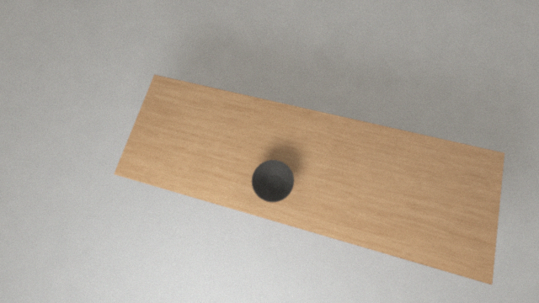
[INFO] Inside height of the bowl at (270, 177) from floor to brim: 9.6 centimeters
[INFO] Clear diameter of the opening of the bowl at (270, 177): 17.5 centimeters
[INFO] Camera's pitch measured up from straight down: 14°
